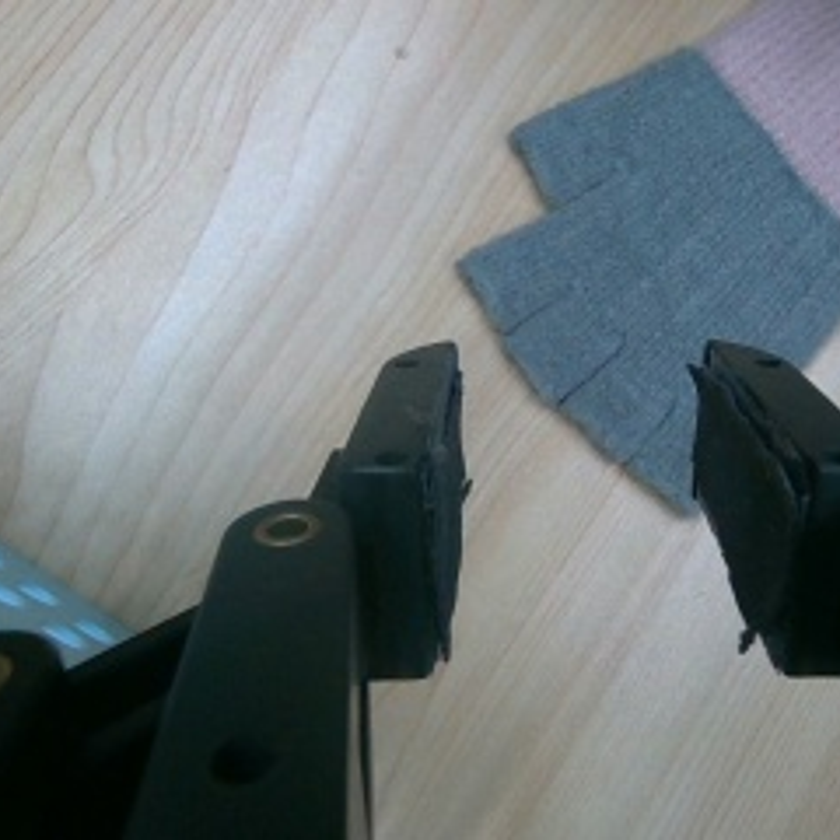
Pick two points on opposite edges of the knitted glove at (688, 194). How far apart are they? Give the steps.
Physical size ~ 10.3 cm
Edges: (576, 102), (838, 318)
Size in pixels = sqrt((838 - 576)**2 + (318 - 102)**2) = 340 px
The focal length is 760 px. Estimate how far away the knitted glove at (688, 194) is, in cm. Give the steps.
Depth = focal length * physical size / size in pixels = 760 * 10.3 / 340 = 23.0 cm
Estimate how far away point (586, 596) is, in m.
0.206
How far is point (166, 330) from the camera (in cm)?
20.3
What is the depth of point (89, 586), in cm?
19.0
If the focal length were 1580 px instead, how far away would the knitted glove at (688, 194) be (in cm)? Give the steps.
Depth = focal length * physical size / size in pixels = 1580 * 10.3 / 340 = 47.9 cm
